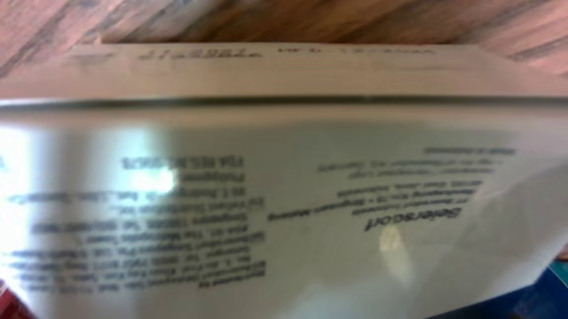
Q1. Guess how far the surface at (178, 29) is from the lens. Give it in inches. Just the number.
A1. 2.4

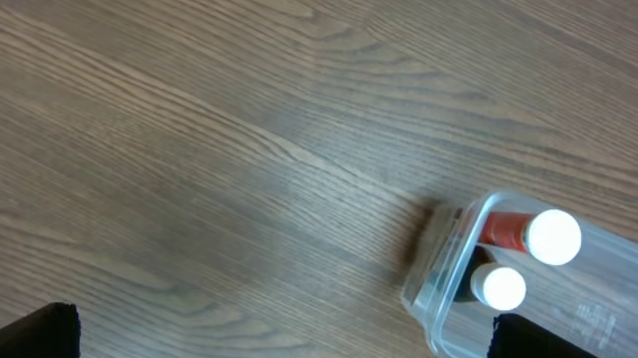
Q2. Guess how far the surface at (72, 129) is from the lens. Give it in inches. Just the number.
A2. 14.3

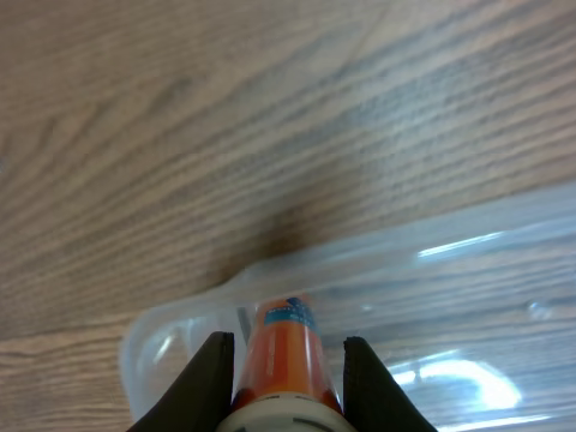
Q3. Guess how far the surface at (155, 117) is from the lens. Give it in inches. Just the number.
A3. 8.4

